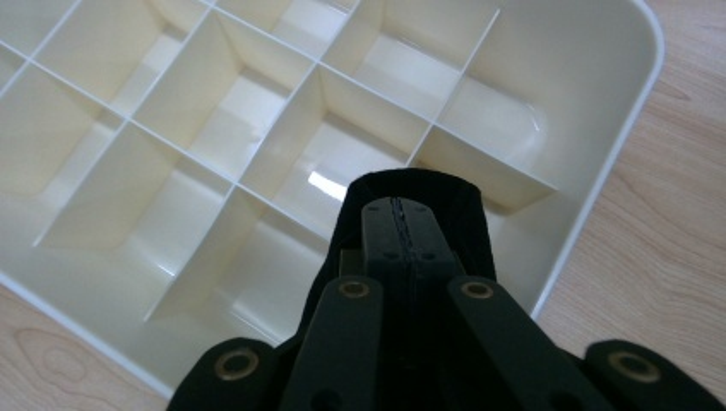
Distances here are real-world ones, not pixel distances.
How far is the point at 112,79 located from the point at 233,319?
0.148m

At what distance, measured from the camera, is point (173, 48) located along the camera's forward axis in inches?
8.47

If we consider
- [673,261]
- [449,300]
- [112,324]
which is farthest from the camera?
[673,261]

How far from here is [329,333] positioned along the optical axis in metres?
0.059

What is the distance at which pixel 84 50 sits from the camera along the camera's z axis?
0.602ft

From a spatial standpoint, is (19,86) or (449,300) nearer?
(449,300)

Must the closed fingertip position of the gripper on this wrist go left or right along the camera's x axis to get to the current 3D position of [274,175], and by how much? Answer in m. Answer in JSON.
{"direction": "left", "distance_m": 0.052}

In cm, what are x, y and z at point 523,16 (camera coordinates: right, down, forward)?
(7.0, -8.2, 16.0)

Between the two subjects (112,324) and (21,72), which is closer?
(112,324)

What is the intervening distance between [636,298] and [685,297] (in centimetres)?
2.4

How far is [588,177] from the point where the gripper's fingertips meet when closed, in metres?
0.073

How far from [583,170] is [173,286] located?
6.37 inches

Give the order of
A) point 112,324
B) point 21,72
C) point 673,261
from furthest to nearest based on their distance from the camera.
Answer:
point 673,261, point 21,72, point 112,324

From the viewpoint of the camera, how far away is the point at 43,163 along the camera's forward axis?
0.193 metres

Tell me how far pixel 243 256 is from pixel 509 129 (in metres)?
0.156

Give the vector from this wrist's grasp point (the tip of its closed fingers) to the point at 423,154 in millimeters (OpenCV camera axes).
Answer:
(22, -34, 73)

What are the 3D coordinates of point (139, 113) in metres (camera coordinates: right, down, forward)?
(-0.096, -0.040, 0.160)

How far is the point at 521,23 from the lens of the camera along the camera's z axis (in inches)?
6.41

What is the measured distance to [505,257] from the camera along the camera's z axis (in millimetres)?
184

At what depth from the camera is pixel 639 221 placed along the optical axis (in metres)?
0.191

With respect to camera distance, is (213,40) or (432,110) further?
(432,110)

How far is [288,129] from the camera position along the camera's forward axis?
17.0 cm

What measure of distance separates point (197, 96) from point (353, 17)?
88 mm

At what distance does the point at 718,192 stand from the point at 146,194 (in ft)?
0.977

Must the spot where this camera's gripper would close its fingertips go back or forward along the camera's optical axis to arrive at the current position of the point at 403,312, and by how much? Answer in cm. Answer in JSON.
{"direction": "back", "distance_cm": 3.5}

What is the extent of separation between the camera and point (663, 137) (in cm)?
19.9

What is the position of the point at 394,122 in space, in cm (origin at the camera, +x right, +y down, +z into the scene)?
(1.5, -3.9, 17.0)
